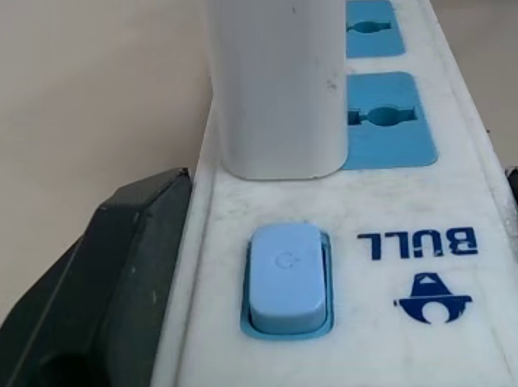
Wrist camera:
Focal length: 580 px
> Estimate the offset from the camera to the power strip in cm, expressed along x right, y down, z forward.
1.9, 2.7, 7.0
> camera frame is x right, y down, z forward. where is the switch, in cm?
-0.1, 1.9, 7.5
